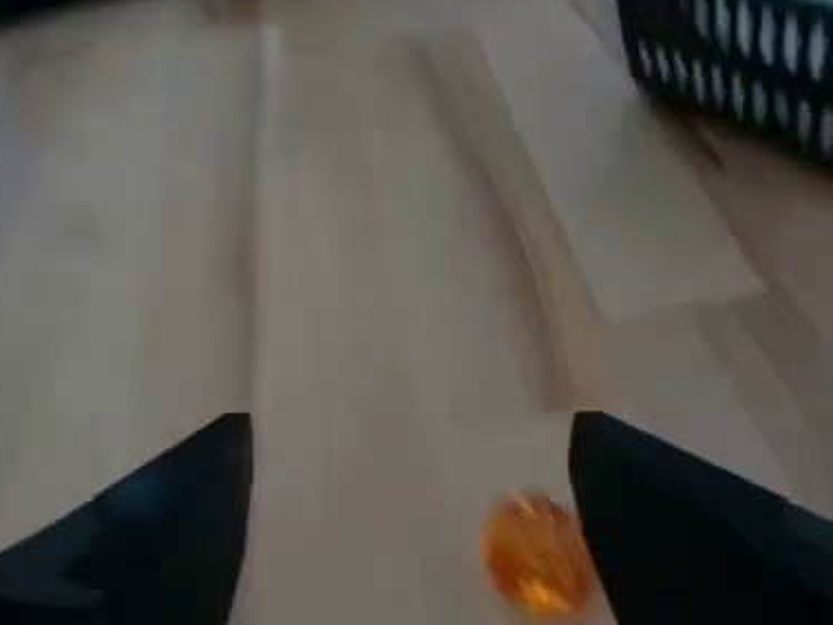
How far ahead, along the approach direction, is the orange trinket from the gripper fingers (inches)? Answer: 1.0 inches
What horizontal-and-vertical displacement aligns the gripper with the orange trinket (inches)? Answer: right: 1.1 inches, then down: 1.6 inches
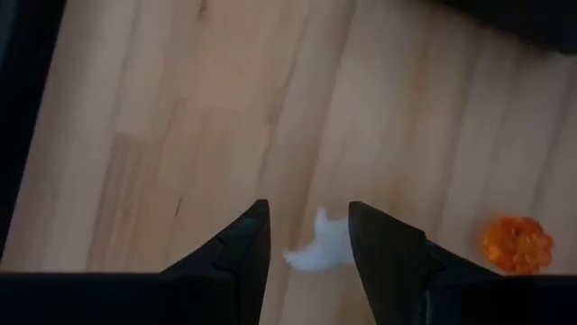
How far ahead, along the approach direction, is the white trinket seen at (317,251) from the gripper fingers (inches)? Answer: 0.3 inches
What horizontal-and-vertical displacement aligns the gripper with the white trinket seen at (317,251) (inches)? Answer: right: 0.1 inches, then down: 0.8 inches
